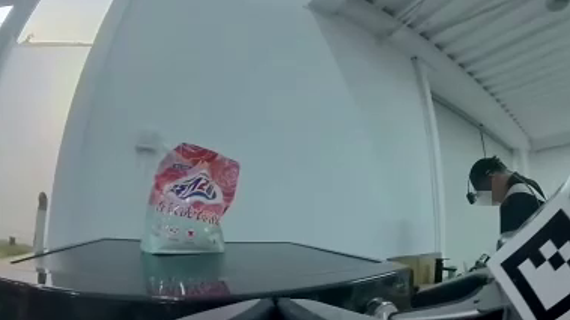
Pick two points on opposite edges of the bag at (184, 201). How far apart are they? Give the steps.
Real size ≈ 16.8 cm
Endpoints: (151, 194), (225, 210)
Size in the image = √((225 - 151)² + (210 - 194)²) = 76 px
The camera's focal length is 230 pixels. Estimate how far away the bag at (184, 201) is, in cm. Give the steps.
Depth = focal length · real size / size in the image = 230 · 16.8 / 76 = 50.8 cm
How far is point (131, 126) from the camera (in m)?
0.892
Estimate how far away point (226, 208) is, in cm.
56.9
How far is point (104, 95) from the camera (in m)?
0.854
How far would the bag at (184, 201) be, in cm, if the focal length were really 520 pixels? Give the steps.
Depth = focal length · real size / size in the image = 520 · 16.8 / 76 = 114.9 cm
